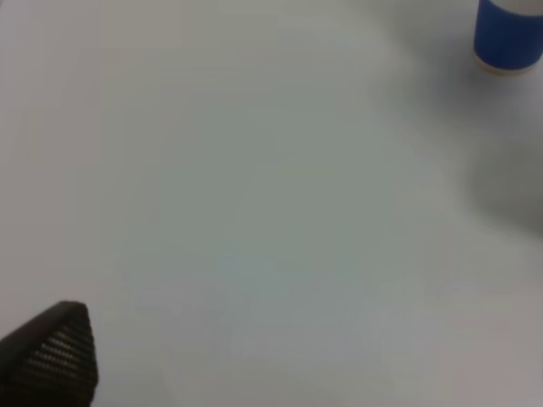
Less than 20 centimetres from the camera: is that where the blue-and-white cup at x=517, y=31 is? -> no
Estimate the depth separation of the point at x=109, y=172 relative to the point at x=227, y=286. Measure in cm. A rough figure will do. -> approx. 7 centimetres
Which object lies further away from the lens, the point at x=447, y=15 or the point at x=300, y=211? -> the point at x=447, y=15
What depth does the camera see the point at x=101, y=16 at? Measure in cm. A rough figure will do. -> approx. 53 centimetres
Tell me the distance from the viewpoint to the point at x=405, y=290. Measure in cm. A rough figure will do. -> approx. 34 centimetres
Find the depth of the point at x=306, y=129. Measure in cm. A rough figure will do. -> approx. 43 centimetres
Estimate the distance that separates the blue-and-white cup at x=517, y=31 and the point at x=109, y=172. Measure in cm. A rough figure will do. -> approx. 31 centimetres
